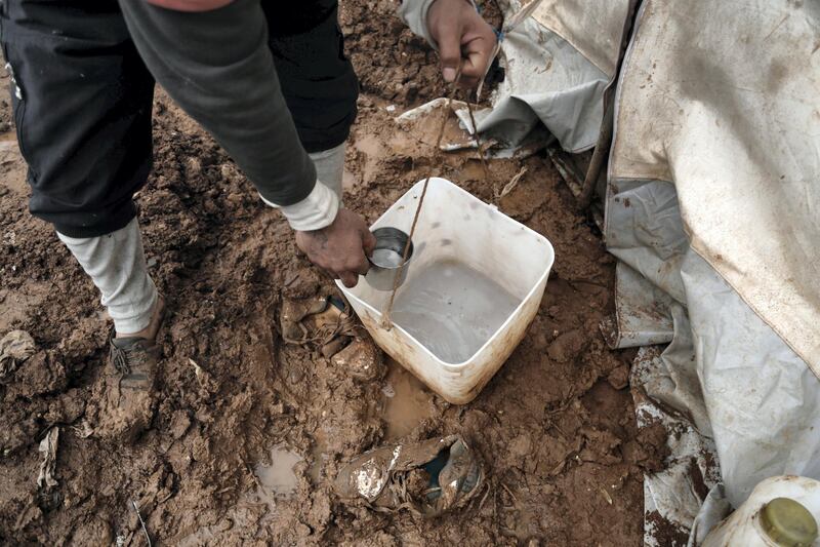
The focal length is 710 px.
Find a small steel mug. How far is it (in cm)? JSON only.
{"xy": [388, 259], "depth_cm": 120.3}
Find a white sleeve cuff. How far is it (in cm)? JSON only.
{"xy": [312, 209], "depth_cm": 91.0}
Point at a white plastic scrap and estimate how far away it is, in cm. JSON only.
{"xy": [48, 459], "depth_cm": 116.7}
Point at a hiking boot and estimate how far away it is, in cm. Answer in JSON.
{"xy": [413, 476], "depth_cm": 113.8}
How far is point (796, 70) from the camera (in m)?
0.95
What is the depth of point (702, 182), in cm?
108.7
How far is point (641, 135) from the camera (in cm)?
118.1
